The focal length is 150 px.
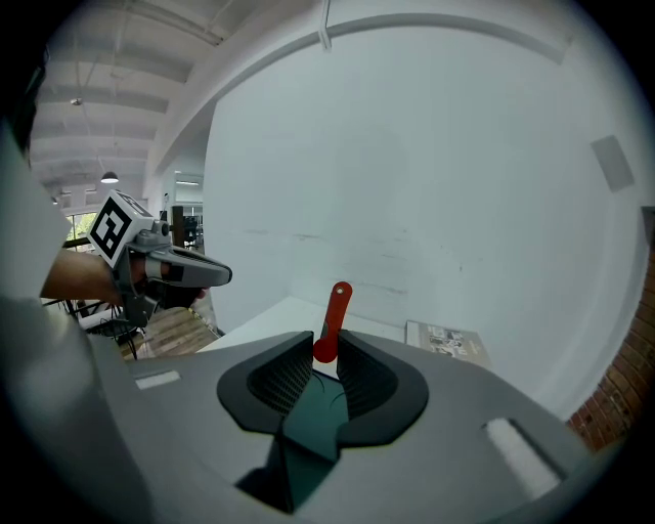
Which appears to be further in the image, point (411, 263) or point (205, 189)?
point (205, 189)

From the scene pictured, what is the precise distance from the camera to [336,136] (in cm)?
46.7

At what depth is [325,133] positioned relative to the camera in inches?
18.86

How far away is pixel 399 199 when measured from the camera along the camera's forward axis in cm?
43.3

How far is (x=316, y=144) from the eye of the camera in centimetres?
50.4

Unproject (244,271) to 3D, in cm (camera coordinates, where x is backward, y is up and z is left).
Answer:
(-83.0, -7.3, 49.0)

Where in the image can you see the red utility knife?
(336,308)

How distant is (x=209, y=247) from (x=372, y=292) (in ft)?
3.83

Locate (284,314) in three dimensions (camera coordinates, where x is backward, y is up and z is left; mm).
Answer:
(-551, -209, 168)

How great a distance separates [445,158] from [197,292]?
2.148 ft

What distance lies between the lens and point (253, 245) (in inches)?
29.53

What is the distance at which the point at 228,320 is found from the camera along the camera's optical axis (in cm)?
106.3

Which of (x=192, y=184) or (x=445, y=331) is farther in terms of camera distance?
(x=192, y=184)

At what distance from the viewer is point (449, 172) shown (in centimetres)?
35.0

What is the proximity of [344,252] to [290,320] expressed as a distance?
313 millimetres

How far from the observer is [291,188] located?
58.9 cm

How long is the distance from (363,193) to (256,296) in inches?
29.86

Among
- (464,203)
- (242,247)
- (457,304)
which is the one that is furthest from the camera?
(242,247)
